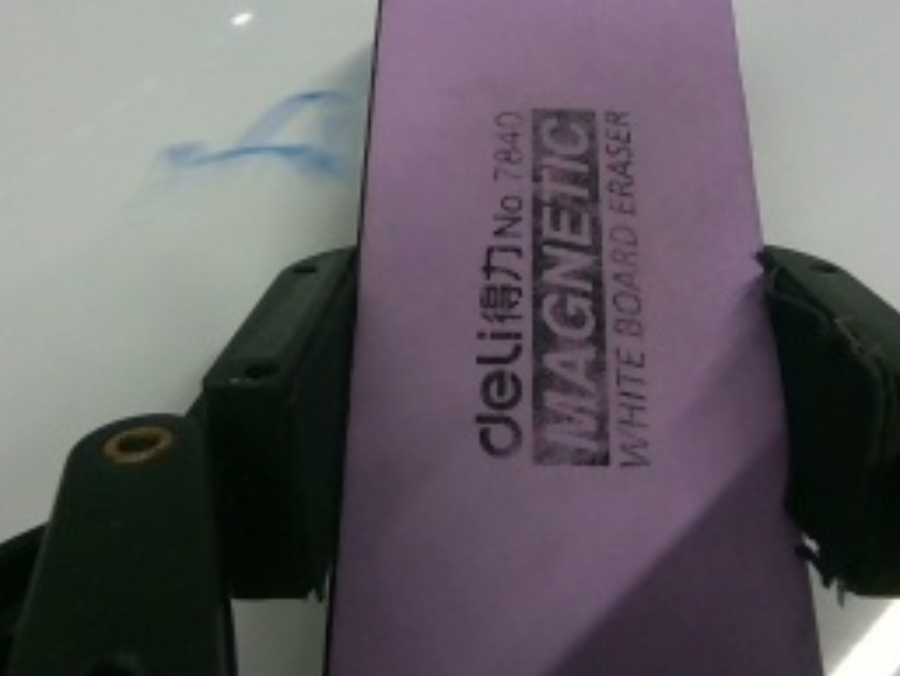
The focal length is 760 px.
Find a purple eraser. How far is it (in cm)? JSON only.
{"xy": [569, 537], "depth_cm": 7.5}
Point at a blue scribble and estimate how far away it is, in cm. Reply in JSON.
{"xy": [320, 155], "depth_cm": 13.4}
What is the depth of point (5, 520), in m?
0.111
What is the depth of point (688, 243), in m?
0.087
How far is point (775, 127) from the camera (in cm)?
13.5
